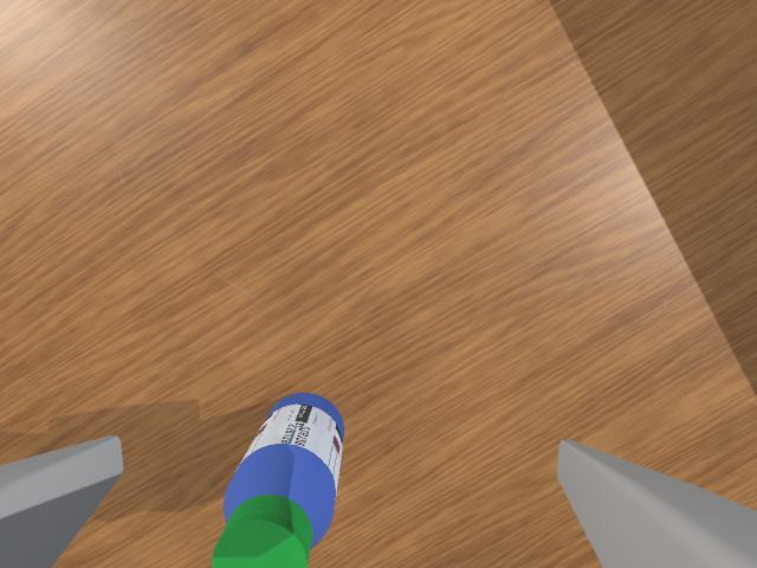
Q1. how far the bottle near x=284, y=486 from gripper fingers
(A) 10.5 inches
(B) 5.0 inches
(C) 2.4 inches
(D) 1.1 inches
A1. (C) 2.4 inches

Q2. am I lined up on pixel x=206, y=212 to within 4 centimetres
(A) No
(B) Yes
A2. (A) No

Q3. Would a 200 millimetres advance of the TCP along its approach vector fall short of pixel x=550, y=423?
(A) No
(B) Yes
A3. (A) No

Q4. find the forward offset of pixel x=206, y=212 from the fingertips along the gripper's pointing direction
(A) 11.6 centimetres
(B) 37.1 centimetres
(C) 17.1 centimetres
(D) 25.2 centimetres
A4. (A) 11.6 centimetres

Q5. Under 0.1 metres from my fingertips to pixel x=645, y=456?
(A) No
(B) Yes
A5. (A) No

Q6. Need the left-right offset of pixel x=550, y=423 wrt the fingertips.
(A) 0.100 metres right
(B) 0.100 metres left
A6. (A) 0.100 metres right

